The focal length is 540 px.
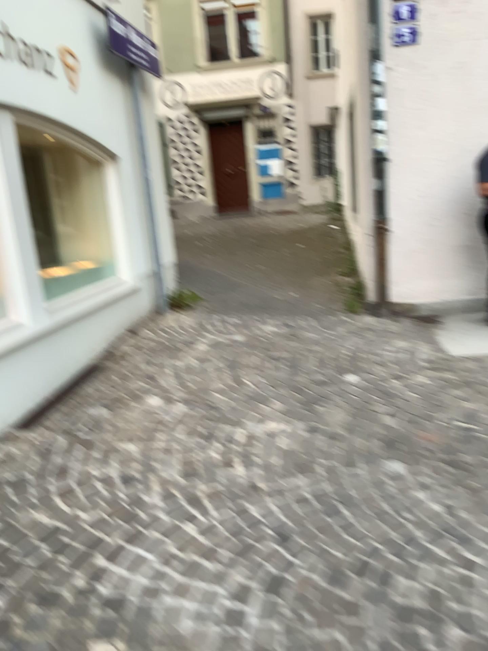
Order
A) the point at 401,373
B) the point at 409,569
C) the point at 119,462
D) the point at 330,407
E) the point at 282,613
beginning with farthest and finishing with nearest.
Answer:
the point at 401,373 > the point at 330,407 > the point at 119,462 > the point at 409,569 > the point at 282,613

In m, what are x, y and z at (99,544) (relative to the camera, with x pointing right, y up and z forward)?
(-0.60, -0.90, 2.19)

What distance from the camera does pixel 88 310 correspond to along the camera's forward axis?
420 cm

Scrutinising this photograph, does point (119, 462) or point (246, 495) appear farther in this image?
point (119, 462)

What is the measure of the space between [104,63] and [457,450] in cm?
418

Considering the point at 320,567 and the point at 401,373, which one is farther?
the point at 401,373

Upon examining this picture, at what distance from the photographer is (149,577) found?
2.01 m

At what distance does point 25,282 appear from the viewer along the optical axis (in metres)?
3.43

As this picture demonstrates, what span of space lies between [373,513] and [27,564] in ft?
4.69

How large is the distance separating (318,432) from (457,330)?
2.20 meters

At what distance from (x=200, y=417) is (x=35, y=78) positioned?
8.04ft

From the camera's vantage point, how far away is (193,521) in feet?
7.58

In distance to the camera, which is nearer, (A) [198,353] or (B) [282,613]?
(B) [282,613]

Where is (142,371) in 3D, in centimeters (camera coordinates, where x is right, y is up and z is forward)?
(-76, -35, 399)

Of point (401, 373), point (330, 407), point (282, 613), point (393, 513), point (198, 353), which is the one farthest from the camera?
point (198, 353)

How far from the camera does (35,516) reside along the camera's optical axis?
7.80 ft

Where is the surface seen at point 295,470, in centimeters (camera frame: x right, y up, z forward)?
(25, -73, 267)

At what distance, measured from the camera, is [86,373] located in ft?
13.1

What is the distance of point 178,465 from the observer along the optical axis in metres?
2.73

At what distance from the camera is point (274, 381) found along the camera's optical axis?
3727 mm

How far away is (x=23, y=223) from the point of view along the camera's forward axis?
338 centimetres

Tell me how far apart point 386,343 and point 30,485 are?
2.87 metres

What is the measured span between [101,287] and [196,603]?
323 centimetres
